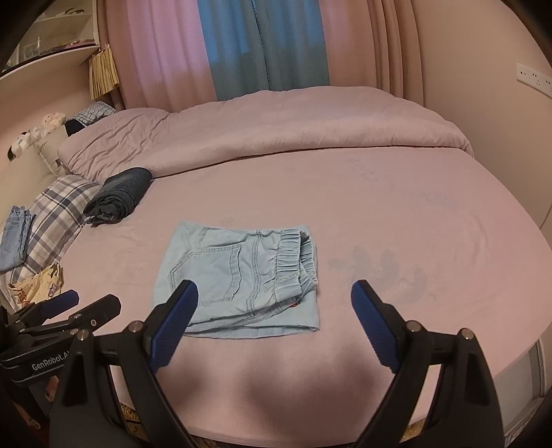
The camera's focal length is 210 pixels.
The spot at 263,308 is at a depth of 0.229 m.
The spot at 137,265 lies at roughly 0.374 m from the camera.
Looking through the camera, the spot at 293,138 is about 0.558 m away.
